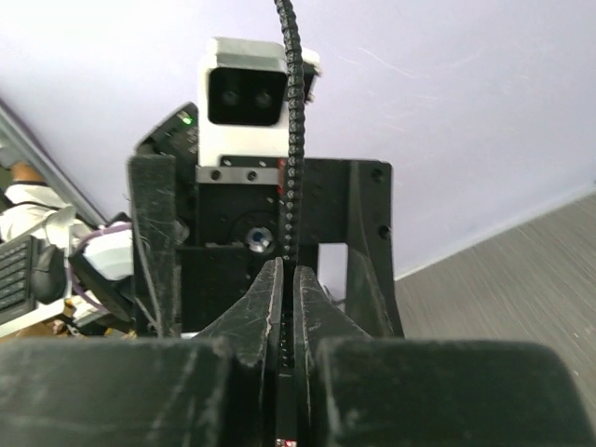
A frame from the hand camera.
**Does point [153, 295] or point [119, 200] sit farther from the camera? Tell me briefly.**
Farther: point [119, 200]

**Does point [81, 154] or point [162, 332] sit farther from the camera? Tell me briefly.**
Farther: point [81, 154]

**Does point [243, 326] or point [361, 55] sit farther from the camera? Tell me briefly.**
Farther: point [361, 55]

